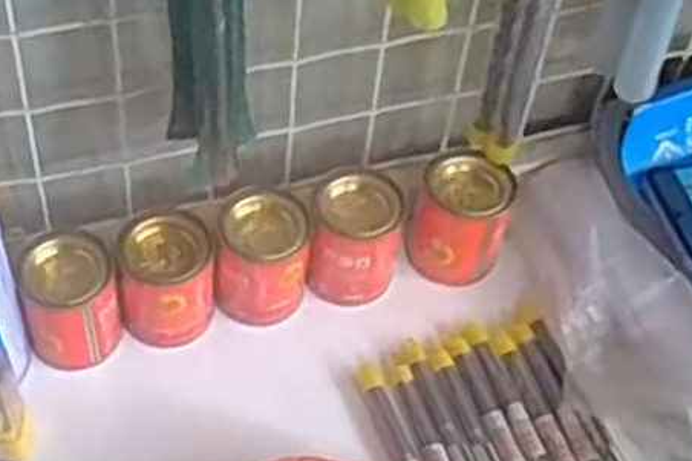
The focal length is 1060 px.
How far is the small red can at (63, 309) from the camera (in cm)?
61.7
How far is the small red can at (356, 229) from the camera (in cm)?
64.8
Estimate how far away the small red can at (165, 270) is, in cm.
62.5
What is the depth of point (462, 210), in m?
0.631
